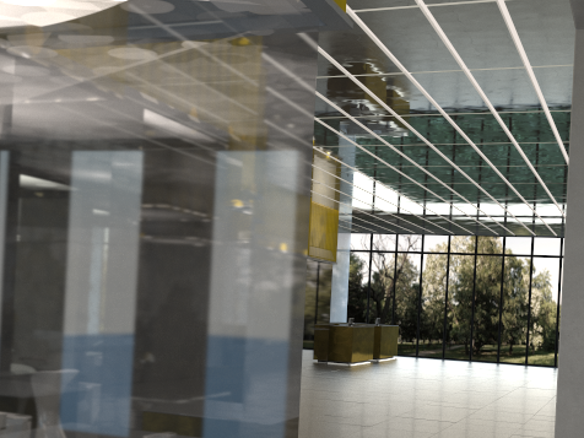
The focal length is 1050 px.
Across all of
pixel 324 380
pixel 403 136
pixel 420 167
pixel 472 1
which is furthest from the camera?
pixel 324 380

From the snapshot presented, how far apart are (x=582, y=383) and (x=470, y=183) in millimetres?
19518

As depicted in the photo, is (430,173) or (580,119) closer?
(580,119)

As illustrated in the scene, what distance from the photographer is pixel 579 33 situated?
40.1ft

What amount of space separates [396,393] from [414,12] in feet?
55.8

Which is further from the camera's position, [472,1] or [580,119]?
[472,1]

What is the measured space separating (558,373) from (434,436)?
313 inches

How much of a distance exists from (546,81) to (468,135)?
537cm

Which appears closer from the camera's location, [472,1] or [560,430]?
[560,430]

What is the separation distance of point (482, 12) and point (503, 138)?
31.7ft

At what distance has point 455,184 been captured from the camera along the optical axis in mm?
31488

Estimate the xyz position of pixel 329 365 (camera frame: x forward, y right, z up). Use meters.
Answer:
(40.50, 1.37, -5.58)

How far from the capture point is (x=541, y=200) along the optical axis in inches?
1379

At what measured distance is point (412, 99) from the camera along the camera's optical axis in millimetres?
19114

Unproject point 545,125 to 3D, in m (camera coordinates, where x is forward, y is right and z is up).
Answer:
(21.42, 4.71, 1.72)

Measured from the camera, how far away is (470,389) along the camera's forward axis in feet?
106

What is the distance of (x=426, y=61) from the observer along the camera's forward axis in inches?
638

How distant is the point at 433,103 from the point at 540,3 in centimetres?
643

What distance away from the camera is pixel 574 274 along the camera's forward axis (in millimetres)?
11991

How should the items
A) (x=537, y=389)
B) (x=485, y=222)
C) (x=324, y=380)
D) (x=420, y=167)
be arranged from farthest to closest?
(x=485, y=222)
(x=537, y=389)
(x=324, y=380)
(x=420, y=167)

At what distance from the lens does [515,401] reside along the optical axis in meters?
28.8

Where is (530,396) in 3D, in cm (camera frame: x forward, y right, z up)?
(3091, 655, -505)

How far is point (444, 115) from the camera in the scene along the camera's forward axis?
2071cm
